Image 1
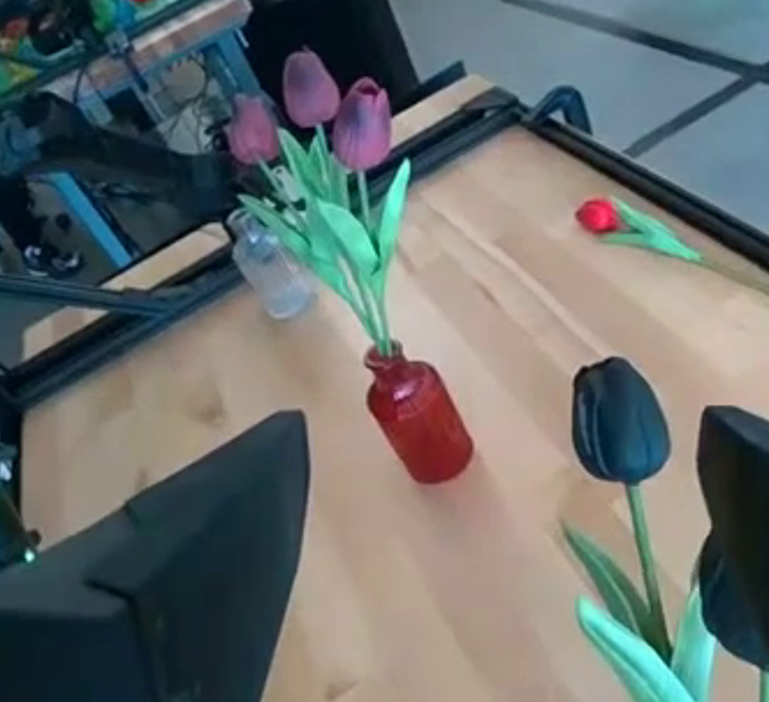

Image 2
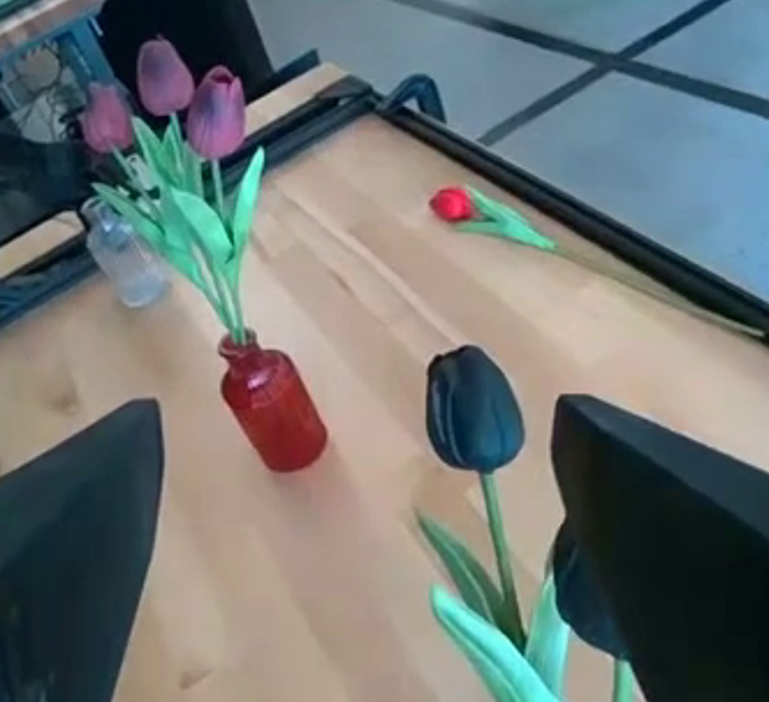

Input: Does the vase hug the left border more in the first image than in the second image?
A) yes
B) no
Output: B)
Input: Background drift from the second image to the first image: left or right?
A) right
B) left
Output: A)
